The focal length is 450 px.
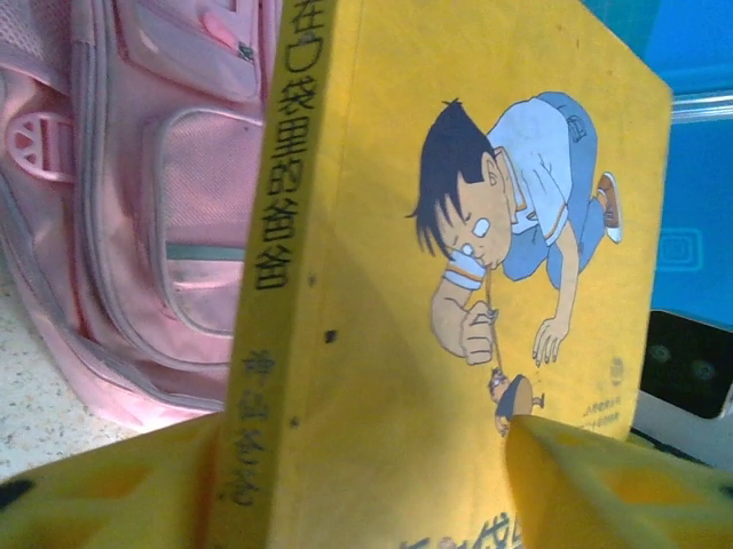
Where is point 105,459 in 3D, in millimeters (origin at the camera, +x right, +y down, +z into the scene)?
(-42, 30, 71)

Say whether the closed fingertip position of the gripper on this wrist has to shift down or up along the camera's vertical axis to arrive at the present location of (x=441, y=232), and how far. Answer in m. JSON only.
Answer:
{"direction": "up", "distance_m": 0.043}

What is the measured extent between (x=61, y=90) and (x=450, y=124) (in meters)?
0.220

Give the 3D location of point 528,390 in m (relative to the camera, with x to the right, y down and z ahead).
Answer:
(0.041, 0.029, 0.112)

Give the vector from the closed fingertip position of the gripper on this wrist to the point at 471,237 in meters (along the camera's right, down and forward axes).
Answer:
(0.021, -0.042, 0.003)

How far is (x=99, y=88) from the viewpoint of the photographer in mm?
226

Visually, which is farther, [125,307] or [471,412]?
[125,307]

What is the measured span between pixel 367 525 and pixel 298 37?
0.280 ft

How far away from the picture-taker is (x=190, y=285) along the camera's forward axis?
0.263 metres

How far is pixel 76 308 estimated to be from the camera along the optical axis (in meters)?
0.238

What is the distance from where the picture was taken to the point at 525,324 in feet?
0.361

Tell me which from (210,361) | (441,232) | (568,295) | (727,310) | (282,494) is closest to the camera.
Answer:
(282,494)

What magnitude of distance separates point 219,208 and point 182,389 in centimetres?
12.0

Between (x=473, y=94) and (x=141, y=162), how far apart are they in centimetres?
21.1

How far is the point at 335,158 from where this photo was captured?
7.3 centimetres

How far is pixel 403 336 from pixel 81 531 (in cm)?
5.6

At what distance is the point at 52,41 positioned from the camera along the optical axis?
0.213m

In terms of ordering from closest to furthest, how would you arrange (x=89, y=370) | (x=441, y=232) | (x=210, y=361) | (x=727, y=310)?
(x=441, y=232) < (x=89, y=370) < (x=210, y=361) < (x=727, y=310)

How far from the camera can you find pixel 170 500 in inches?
2.49

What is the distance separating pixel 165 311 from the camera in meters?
0.272

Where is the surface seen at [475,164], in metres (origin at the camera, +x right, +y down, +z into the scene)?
(0.024, -0.024, 0.096)

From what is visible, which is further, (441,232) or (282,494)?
(441,232)

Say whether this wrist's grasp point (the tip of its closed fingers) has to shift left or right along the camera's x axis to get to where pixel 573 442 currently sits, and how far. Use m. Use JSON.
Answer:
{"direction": "right", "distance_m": 0.034}

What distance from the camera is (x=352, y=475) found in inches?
3.00

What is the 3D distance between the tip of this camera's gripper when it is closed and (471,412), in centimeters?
2.2

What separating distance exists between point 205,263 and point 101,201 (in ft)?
0.214

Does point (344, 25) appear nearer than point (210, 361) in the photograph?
Yes
